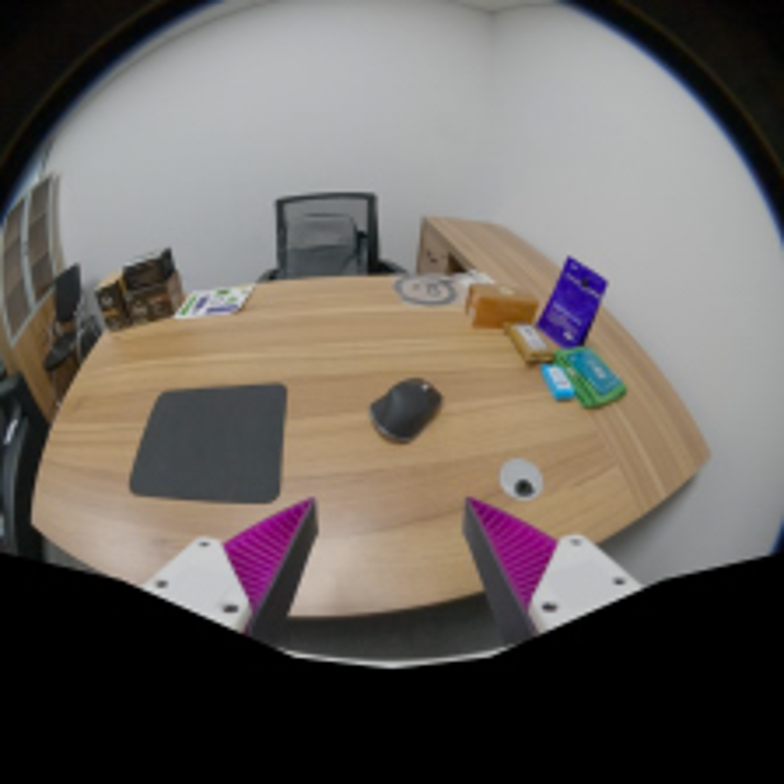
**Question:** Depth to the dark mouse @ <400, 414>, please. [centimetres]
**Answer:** 41.2 cm

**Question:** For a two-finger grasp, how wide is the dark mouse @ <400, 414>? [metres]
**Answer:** 0.062 m

